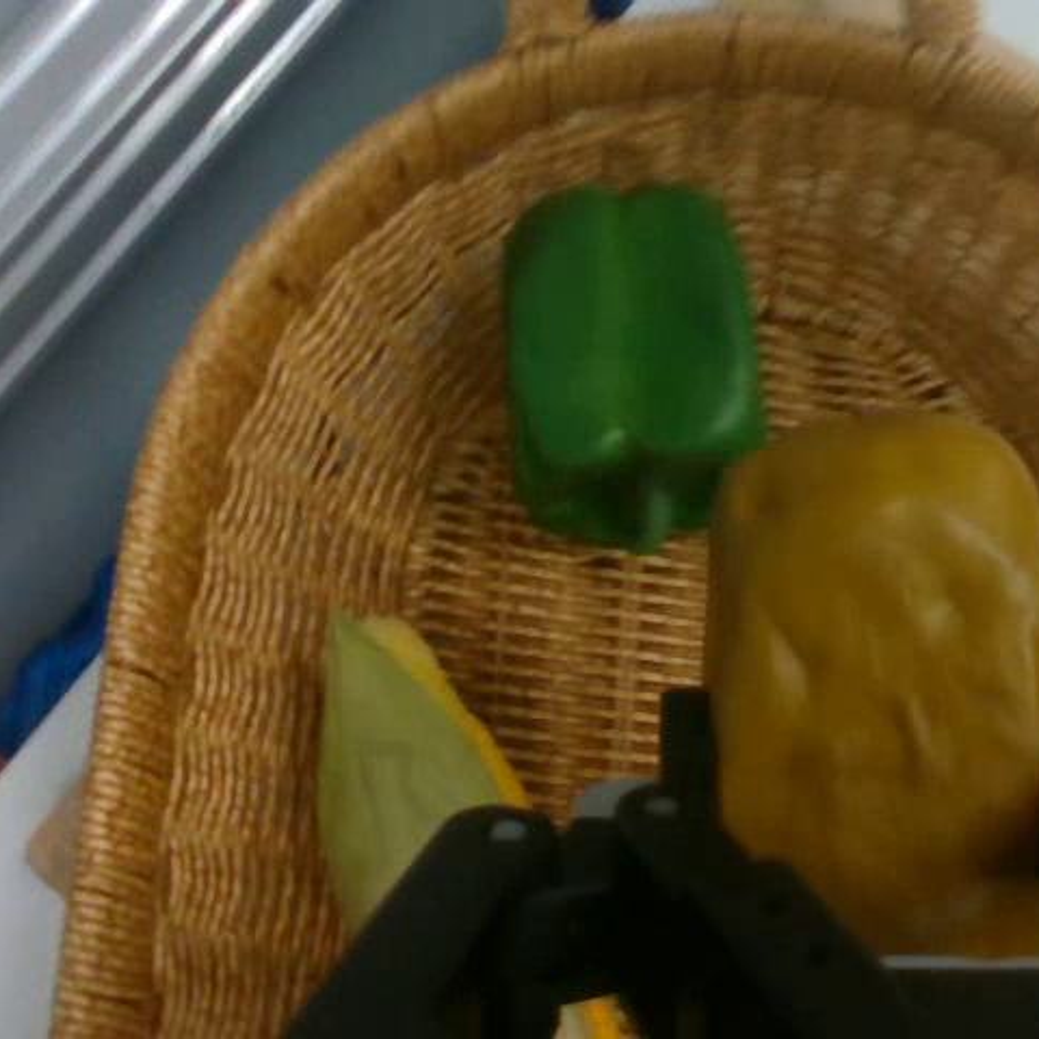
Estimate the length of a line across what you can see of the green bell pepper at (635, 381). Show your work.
Actual size ~ 9.3 cm
Edge pixels: (628, 191), (642, 553)
Apparent size = sqrt((642 - 628)**2 + (553 - 191)**2) = 362 px
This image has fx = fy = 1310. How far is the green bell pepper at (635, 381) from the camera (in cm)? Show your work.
Depth = focal length * actual size / apparent size = 1310 * 9.3 / 362 = 33.7 cm
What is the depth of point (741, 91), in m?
0.33
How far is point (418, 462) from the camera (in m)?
0.36
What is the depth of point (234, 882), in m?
0.30
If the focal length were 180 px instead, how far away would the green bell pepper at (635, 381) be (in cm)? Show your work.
Depth = focal length * actual size / apparent size = 180 * 9.3 / 362 = 4.6 cm
